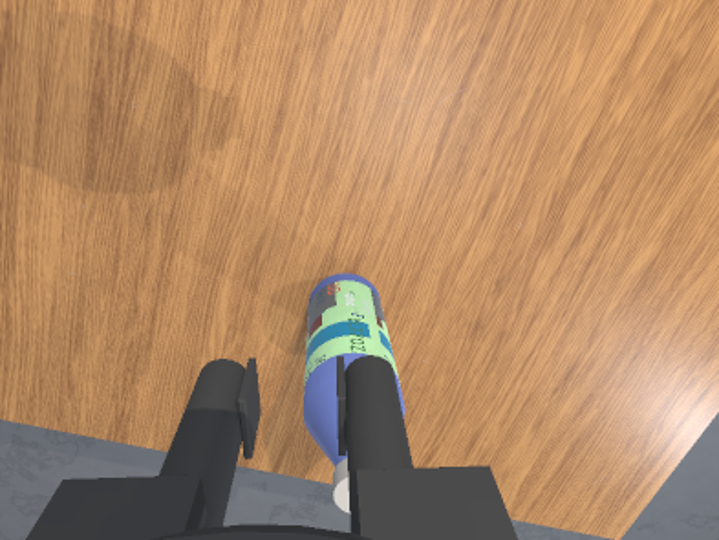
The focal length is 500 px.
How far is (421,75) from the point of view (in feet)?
1.232

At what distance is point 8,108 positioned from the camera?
1.193ft

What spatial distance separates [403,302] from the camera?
0.456m

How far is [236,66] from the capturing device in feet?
1.192

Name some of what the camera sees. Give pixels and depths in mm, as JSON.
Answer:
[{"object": "bottle", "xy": [333, 334], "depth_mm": 351}]

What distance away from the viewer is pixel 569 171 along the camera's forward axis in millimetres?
415

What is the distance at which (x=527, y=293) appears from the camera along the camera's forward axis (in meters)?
0.461

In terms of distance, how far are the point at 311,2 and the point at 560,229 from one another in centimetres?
27.4

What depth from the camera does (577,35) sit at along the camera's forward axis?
0.372 m

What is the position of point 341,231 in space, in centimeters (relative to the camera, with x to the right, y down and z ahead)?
(-1.6, -3.3, 42.3)

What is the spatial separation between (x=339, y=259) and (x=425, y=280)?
0.081 m

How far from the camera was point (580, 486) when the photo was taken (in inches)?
22.47

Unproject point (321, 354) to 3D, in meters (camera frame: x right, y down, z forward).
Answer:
(-0.026, 0.057, 0.337)
